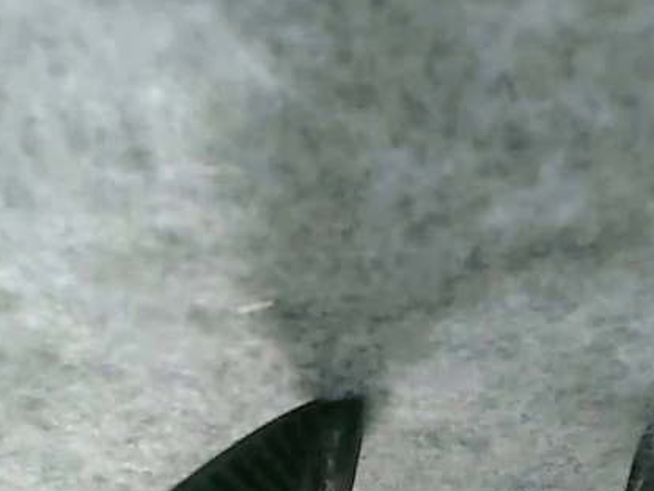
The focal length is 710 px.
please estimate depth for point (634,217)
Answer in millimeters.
Estimated at 82mm.
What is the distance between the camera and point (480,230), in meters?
It's about 0.086m away.
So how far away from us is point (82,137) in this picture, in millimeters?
Depth: 83mm.
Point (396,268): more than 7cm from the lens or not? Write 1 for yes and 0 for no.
1
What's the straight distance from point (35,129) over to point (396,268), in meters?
Around 0.045m, point to point.
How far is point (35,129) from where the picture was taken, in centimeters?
I'd say 8.3cm.
